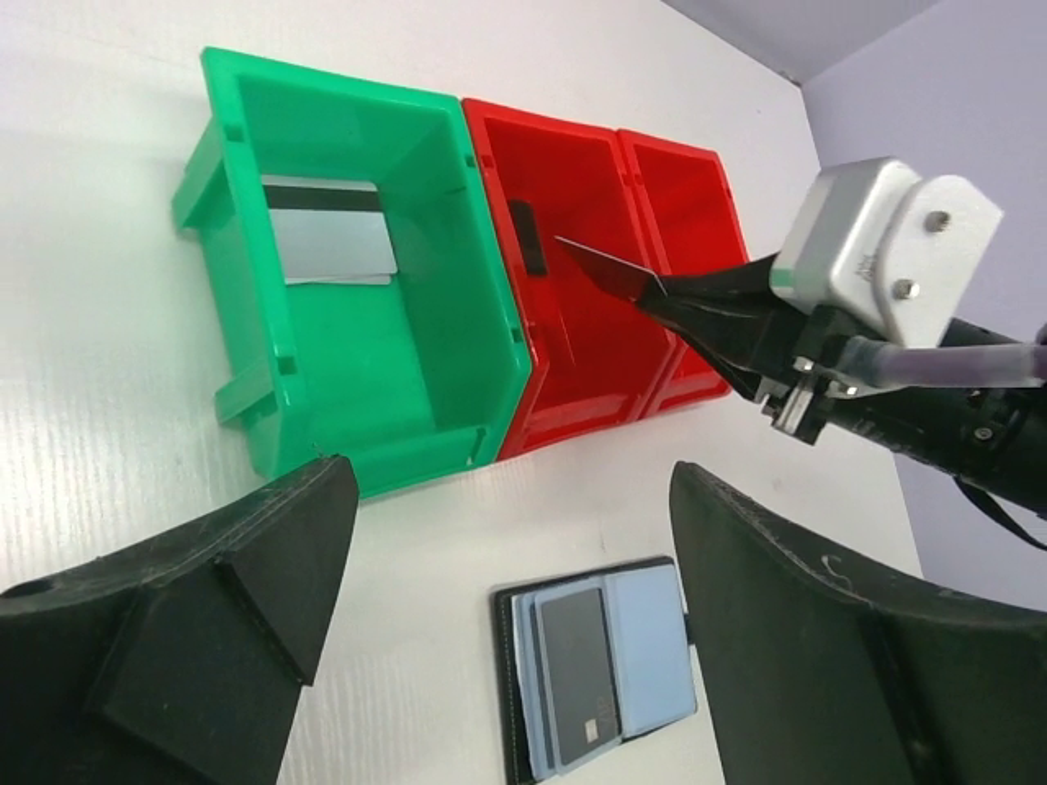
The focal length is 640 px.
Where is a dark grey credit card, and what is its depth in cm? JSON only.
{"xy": [576, 645], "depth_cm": 36.7}
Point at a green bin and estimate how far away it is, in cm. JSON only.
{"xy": [401, 375], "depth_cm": 34.0}
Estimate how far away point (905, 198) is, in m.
0.160
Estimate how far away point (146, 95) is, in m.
0.292
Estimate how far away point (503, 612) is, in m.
0.346
